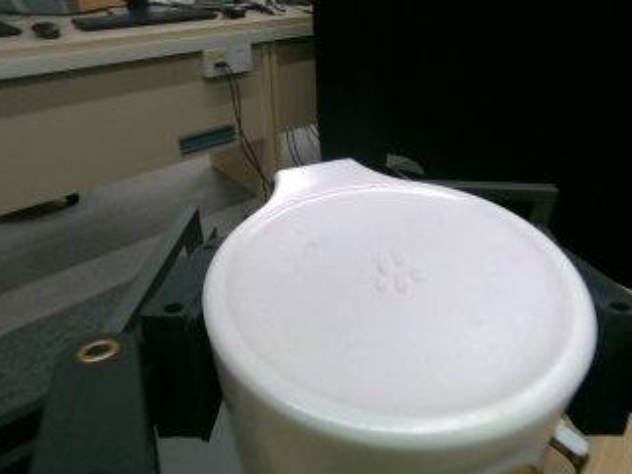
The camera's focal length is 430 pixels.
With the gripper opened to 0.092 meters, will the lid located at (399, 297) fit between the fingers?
Yes.
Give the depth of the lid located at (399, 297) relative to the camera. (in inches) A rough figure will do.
3 inches.
